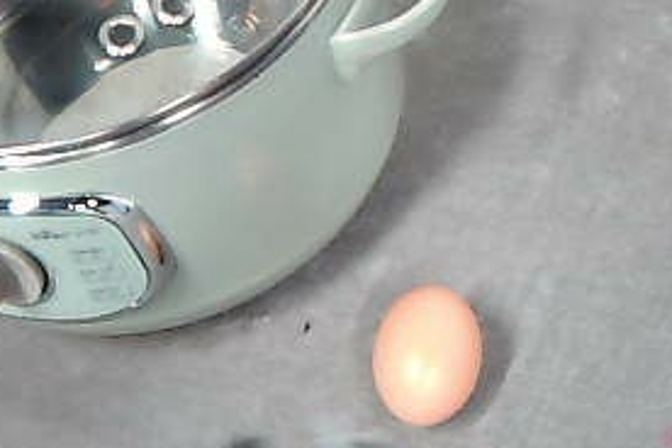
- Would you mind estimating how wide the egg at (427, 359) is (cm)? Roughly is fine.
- 4 cm
